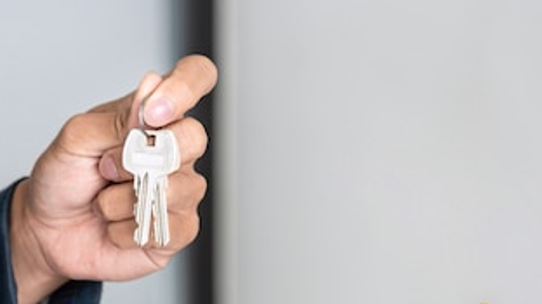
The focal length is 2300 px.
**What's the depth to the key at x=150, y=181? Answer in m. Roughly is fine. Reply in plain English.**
In this image, the depth of the key at x=150, y=181 is roughly 1.2 m.

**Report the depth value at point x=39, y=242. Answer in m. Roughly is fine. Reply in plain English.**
Along the camera's viewing axis, point x=39, y=242 is 1.4 m out.

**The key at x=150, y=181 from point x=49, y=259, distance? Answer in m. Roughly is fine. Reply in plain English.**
The actual distance between the key at x=150, y=181 and point x=49, y=259 is close to 0.2 m.

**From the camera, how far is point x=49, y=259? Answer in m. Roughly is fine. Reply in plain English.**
Point x=49, y=259 sits 1.4 m from the camera.

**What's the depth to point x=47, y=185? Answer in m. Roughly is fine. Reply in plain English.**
Seen from the camera, point x=47, y=185 lies at a depth of 1.3 m.

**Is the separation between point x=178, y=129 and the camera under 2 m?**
yep

